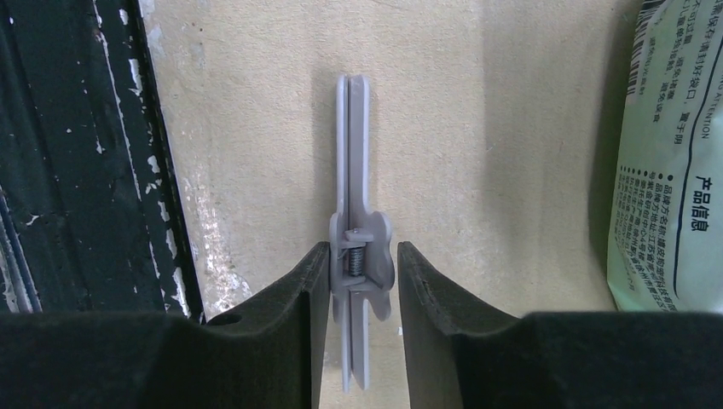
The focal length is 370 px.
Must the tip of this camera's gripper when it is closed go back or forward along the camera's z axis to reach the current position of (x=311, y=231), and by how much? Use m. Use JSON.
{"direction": "forward", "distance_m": 0.026}

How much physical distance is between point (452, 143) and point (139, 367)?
0.163 m

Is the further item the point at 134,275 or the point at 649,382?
the point at 134,275

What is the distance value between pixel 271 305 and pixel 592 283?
0.637ft

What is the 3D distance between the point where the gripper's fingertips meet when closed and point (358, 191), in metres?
0.029

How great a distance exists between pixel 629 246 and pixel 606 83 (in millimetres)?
84

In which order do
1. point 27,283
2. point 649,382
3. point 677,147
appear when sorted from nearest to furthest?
point 649,382 < point 677,147 < point 27,283

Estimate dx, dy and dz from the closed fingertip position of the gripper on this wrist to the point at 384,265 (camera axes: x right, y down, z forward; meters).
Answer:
(0.008, 0.007, 0.003)

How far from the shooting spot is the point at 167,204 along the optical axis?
0.530ft

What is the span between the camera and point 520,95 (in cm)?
17.5

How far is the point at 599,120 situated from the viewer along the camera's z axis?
0.603 feet

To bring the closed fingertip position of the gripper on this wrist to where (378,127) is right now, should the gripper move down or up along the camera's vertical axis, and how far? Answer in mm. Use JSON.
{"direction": "up", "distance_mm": 53}

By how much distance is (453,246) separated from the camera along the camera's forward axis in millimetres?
189

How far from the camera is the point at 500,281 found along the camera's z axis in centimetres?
19.8

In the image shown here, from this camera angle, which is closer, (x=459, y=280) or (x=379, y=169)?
(x=379, y=169)

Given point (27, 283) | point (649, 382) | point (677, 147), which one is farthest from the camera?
point (27, 283)

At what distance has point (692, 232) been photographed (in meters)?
0.117

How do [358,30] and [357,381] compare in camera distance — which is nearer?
[358,30]

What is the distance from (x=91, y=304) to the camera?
6.48 inches

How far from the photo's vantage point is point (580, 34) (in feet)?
0.565

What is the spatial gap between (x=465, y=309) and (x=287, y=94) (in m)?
0.120

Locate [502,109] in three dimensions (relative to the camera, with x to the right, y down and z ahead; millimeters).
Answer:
(64, -48, 176)

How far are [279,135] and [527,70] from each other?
0.119 metres

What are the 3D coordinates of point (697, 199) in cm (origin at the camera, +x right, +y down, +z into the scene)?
(10.3, -0.3, 11.5)

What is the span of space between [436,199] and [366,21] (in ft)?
0.282

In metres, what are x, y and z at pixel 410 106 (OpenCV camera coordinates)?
(0.019, -0.048, 0.169)

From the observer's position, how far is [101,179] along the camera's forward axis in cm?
15.3
